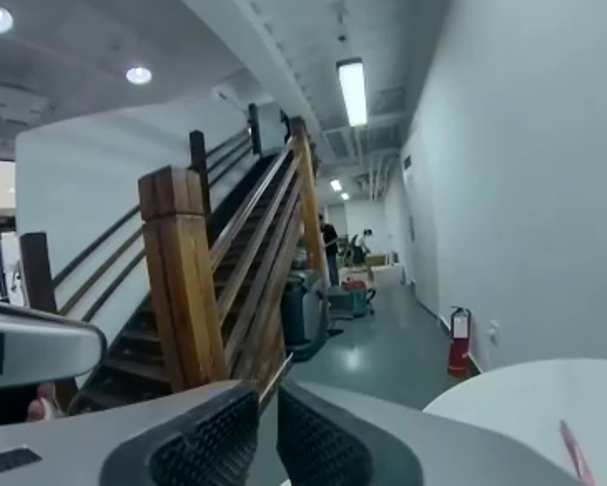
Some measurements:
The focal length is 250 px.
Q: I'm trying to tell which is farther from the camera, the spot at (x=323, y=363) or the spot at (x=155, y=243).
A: the spot at (x=323, y=363)
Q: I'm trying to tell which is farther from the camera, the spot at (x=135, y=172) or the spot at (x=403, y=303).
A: the spot at (x=403, y=303)
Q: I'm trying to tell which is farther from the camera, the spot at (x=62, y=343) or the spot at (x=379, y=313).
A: the spot at (x=379, y=313)
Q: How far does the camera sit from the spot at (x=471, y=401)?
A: approximately 0.32 metres
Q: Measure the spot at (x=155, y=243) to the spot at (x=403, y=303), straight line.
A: approximately 3.45 metres
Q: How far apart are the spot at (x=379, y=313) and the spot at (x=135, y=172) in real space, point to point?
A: approximately 3.33 metres
